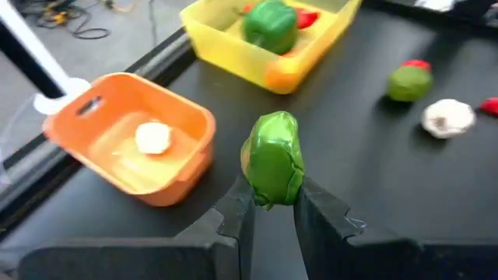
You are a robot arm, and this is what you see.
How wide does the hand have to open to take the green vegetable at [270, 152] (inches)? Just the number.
0.9

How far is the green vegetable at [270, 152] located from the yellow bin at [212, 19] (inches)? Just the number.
14.7

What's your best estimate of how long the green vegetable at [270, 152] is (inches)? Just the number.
1.3

